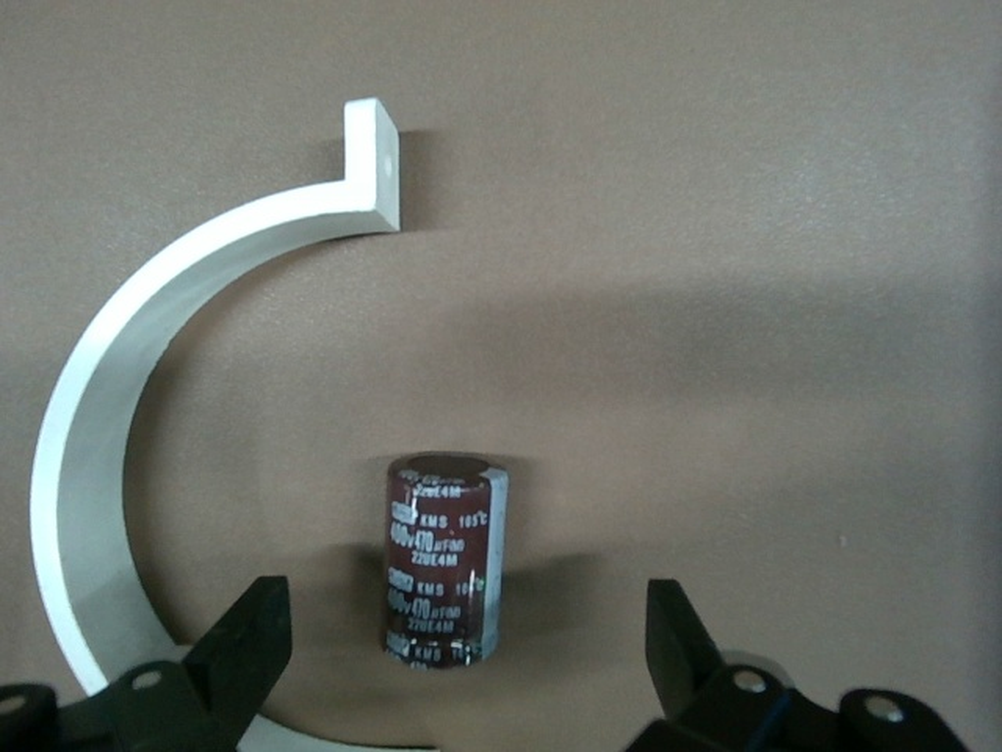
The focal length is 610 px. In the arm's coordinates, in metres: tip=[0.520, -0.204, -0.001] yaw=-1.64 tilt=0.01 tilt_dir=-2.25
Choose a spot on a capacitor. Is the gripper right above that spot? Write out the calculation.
Capacitor: at (445, 560)
Where the gripper would land: (467, 612)
Offset right in the picture ≈ -0.004 m
Offset up in the picture ≈ 0.024 m
Picture right, in the arm's axes = (cos(yaw), sin(yaw)) = (cos(-1.64), sin(-1.64)) = (-0.069, -0.998)
Picture up, in the arm's axes = (-sin(yaw), cos(yaw)) = (0.998, -0.069)
Move = offset right × picture right + offset up × picture up = -0.004 × (-0.069, -0.998) + 0.024 × (0.998, -0.069) = (0.024, 0.002) m
Goal = tip + move = (0.520, -0.204) + (0.024, 0.002) = (0.544, -0.202) m
Length of the move = √(0.024² + 0.002²) = 0.024 m
Lined up (within 0.02 m)? 0.024 ≥ 0.02, so no
